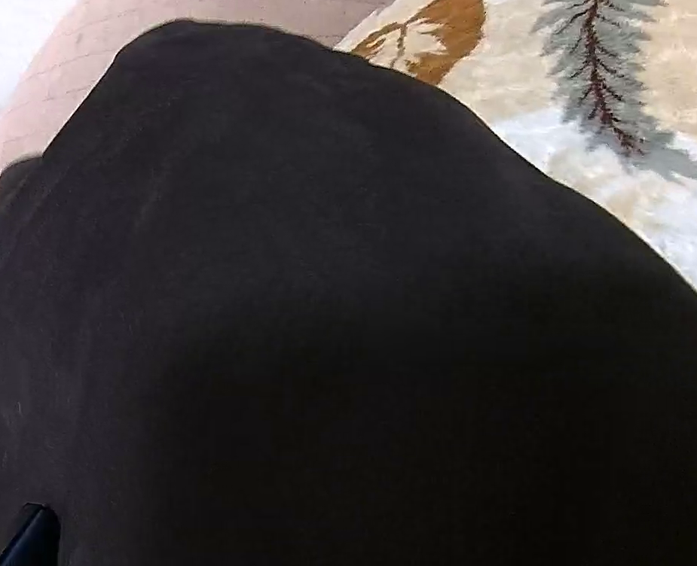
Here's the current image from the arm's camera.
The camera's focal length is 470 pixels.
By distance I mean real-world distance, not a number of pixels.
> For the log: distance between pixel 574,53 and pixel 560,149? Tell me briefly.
6cm
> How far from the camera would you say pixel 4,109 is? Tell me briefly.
Approximately 40cm.
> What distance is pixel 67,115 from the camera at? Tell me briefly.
It's about 36cm away.
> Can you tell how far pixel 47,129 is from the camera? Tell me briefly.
Depth: 36cm.
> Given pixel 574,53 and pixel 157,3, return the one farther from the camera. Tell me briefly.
Pixel 157,3, by depth.
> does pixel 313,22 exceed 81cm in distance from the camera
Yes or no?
No.
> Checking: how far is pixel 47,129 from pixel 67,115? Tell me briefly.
My estimate is 3cm.
